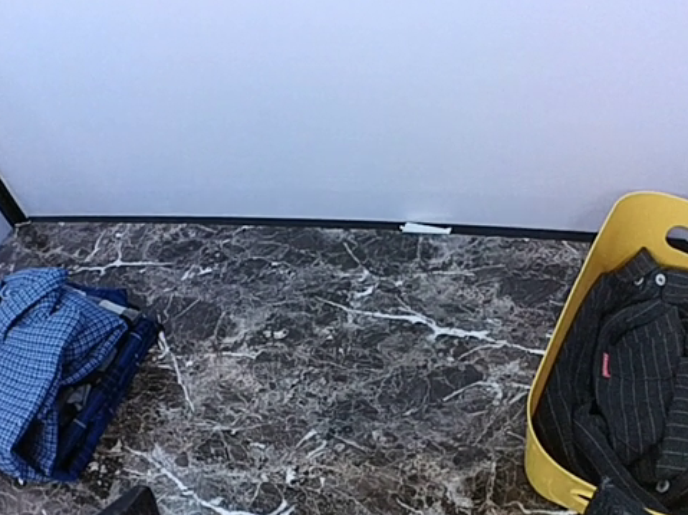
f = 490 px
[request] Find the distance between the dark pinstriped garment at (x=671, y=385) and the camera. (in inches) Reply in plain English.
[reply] I'd estimate 13.1 in.
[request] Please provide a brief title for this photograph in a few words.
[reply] Clothing on a Marbled Surface
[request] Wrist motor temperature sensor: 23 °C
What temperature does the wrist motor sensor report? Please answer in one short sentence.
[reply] The wrist motor sensor reports a temperature of 23 °C.
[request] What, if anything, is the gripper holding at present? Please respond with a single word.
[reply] Nothing
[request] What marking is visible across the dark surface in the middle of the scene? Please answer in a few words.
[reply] White, marble-like veins
